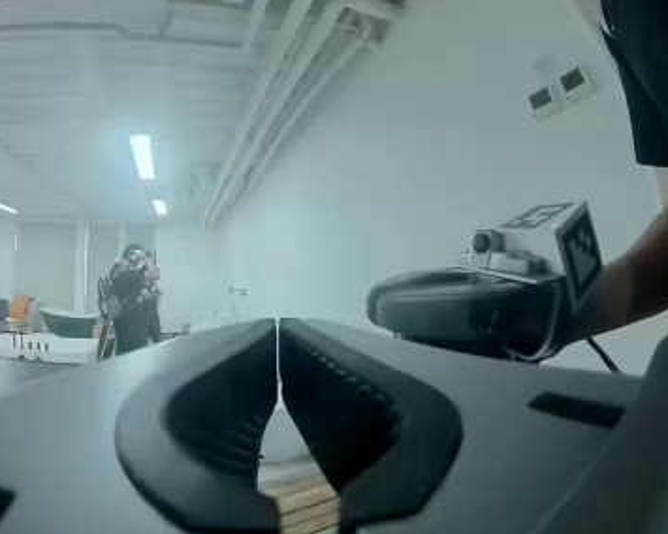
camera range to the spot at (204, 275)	190.4 in
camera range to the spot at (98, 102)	54.6 in
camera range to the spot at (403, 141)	52.5 in
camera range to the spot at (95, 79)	46.8 in
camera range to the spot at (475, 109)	38.3 in
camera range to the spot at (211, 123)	91.5 in
